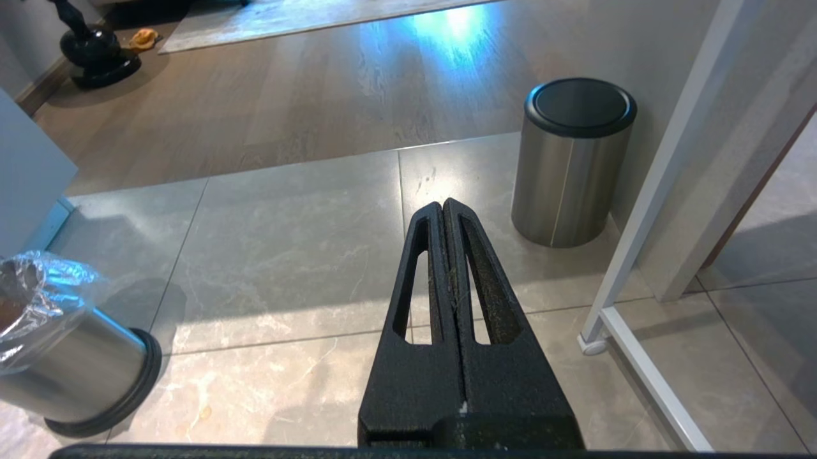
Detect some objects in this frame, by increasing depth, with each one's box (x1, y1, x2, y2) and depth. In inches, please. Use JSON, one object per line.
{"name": "white metal frame", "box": [578, 0, 762, 451], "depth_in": 12.3}
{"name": "clear plastic bag", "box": [0, 251, 103, 376], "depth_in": 25.4}
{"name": "stainless steel trash can", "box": [511, 78, 637, 247], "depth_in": 28.6}
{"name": "stainless steel trash can", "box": [0, 309, 161, 437], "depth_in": 28.7}
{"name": "white cabinet", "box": [0, 90, 77, 257], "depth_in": 41.0}
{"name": "black glossy statue", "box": [49, 0, 141, 88], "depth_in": 66.5}
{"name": "orange object", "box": [129, 29, 159, 53], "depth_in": 76.9}

